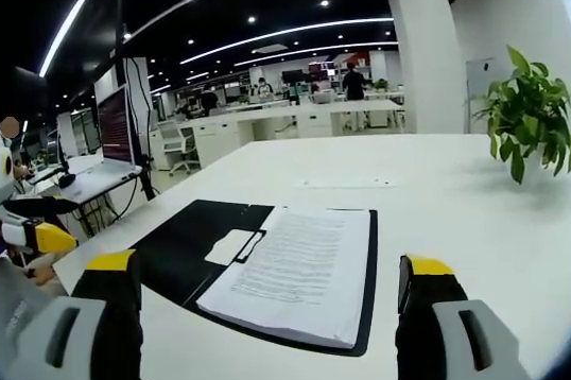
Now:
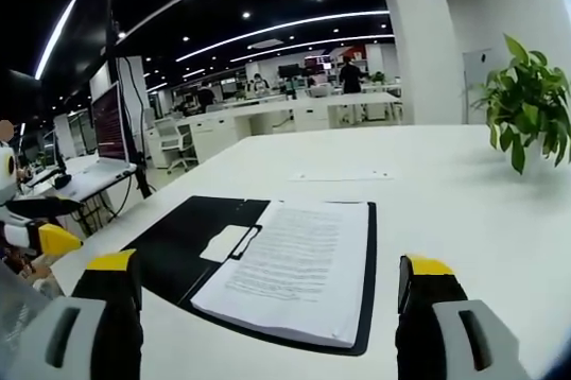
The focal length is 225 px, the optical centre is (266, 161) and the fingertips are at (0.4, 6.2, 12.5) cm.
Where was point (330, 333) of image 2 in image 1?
[332, 334]
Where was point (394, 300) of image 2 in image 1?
[394, 301]
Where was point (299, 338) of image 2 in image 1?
[302, 338]
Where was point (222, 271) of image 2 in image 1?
[227, 274]
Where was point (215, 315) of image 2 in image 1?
[221, 316]
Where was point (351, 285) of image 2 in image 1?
[352, 288]
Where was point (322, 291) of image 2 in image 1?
[324, 294]
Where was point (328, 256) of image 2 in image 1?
[330, 261]
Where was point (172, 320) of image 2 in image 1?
[175, 320]
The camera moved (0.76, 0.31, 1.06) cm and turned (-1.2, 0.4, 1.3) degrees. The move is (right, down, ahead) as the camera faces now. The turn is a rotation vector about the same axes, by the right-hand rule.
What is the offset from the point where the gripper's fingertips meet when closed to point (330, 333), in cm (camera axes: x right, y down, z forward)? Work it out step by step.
Same point in image 1: (332, 334)
Lens distortion: too large to triangulate
Depth ≈ 17.7 cm
Right of the camera ≈ 6.8 cm
Down from the camera ≈ 18.1 cm
Offset = (right, down, depth) − fingertips = (6.8, 18.1, 17.7) − (0.4, 6.2, 12.5) = (6.4, 11.9, 5.2) cm
Between the fingers? no
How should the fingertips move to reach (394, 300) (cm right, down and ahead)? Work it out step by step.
Same point in image 1: (394, 301)
Lens distortion: too large to triangulate
Depth ≈ 20.3 cm
Right of the camera ≈ 15.8 cm
Down from the camera ≈ 17.2 cm
Offset = (right, down, depth) − fingertips = (15.8, 17.2, 20.3) − (0.4, 6.2, 12.5) = (15.4, 11.0, 7.8) cm
Between the fingers? no
